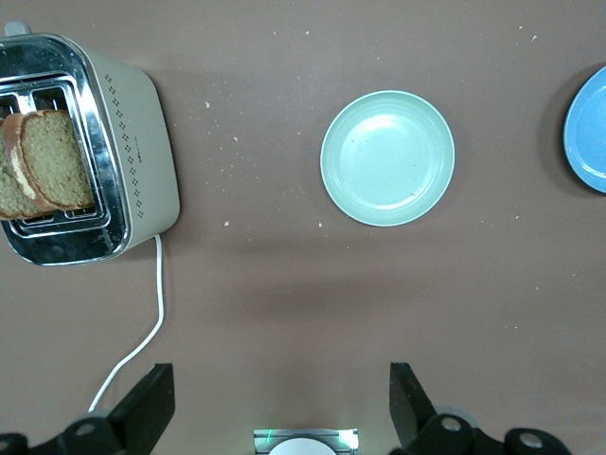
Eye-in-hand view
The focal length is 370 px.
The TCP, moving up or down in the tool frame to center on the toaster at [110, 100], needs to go 18.7 centimetres up.
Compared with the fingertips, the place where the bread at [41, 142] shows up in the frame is higher.
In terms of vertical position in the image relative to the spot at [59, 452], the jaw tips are further up.
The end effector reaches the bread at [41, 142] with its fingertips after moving 26.2 centimetres to the left, 13.5 centimetres up and 22.1 centimetres forward.
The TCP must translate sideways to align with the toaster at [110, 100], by 21.0 centimetres to the left.
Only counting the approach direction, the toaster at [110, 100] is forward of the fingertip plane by 26.1 centimetres.
